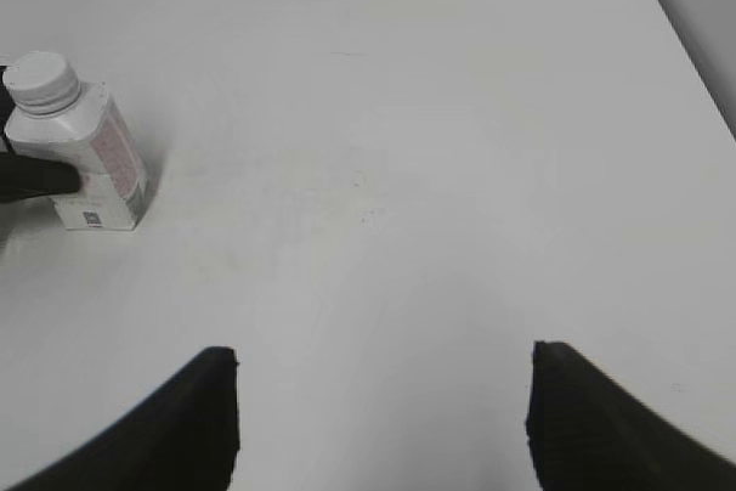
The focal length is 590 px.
With respect to the fingers, the cap is located on the left.
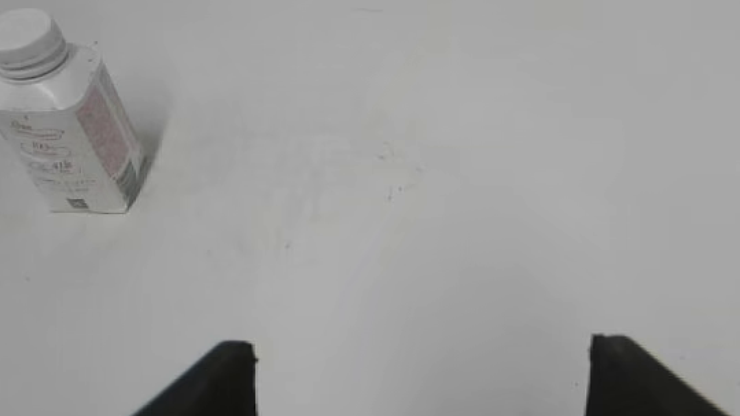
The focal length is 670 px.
With respect to the fingers, the bottle is located on the left.
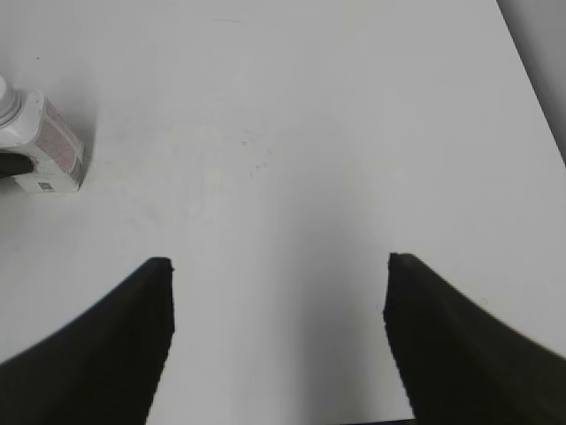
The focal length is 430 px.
With respect to the fingers, the bottle is located on the left.
